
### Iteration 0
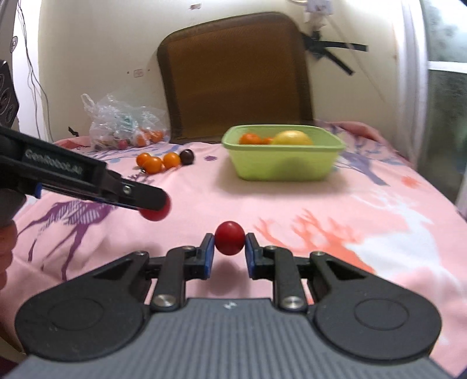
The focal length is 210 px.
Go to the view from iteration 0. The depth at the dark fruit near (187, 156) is 36.5 centimeters.

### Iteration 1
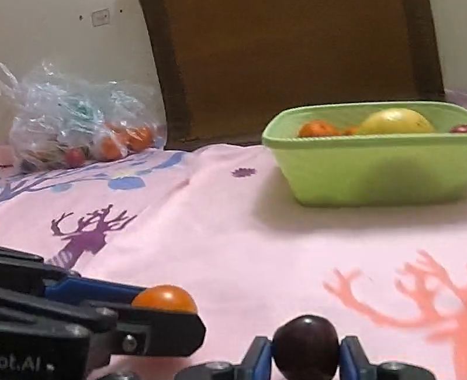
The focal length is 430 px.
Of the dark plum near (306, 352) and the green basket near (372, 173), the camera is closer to the dark plum.
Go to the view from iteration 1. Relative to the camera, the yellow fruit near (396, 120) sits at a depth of 28.3 centimeters.
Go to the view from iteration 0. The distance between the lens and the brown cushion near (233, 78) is 49.3 centimeters.
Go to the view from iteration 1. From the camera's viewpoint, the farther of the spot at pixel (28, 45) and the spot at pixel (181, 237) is the spot at pixel (28, 45).
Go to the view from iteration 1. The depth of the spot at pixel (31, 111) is 61.6 centimeters.
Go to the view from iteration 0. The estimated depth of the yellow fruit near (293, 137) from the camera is 27.1 centimeters.
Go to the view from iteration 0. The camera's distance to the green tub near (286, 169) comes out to 27.3 centimeters.
